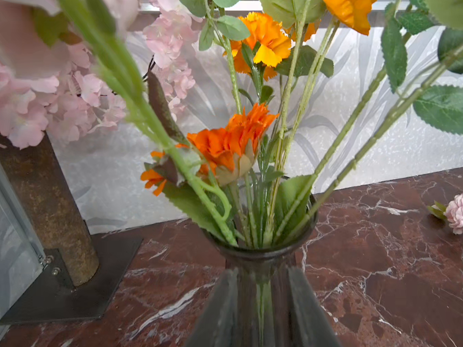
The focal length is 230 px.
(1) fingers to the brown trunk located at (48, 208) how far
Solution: About 14.1 inches.
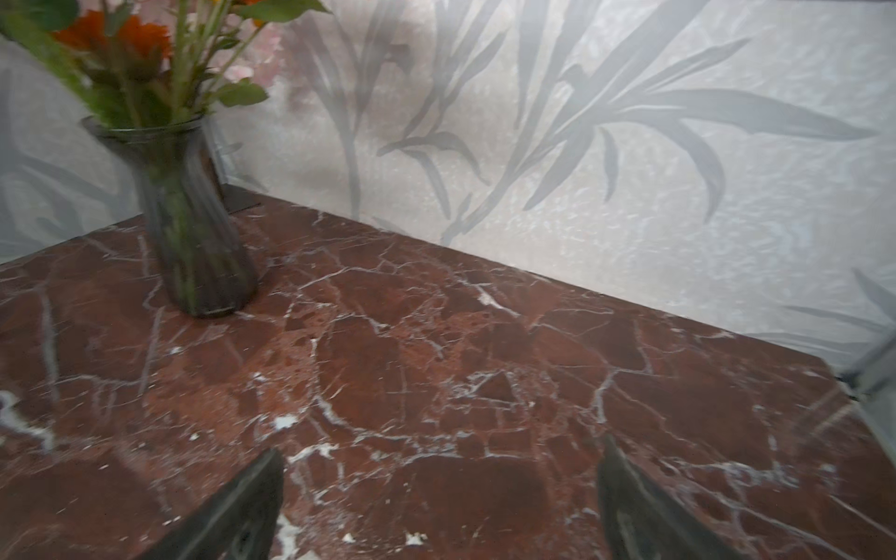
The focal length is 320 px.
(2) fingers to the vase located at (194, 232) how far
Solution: About 15.9 inches.
